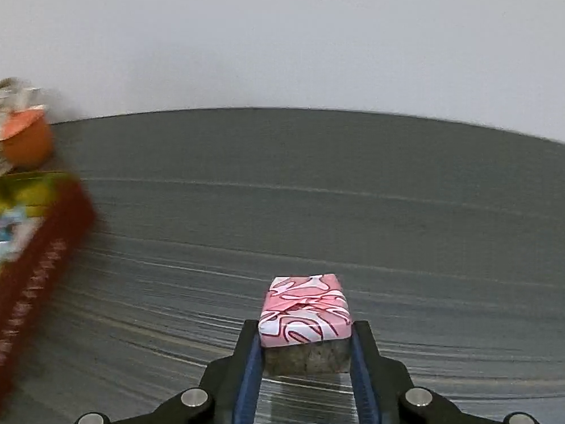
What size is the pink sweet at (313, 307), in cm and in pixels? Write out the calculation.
Actual size ≈ 2.9 cm
Edges: (261, 314), (347, 303)
Size in the image = √((347 - 261)² + (314 - 303)²) = 87 px
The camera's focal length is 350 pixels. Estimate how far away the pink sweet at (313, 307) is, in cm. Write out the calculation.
Distance from the camera = focal length × actual size / size in the image = 350 × 2.9 / 87 = 11.7 cm
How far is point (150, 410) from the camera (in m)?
0.179
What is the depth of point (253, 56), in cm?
36.1
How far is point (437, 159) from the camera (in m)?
0.324
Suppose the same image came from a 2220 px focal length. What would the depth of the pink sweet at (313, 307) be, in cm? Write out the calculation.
Distance from the camera = focal length × actual size / size in the image = 2220 × 2.9 / 87 = 74.0 cm
